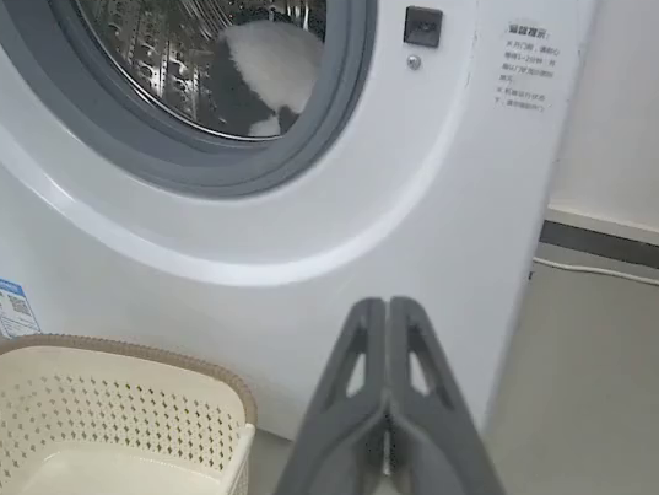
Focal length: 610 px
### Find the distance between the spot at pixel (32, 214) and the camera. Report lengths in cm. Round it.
Roughly 61cm

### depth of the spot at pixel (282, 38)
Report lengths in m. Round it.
Roughly 0.69m

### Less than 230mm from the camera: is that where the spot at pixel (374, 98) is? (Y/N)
N

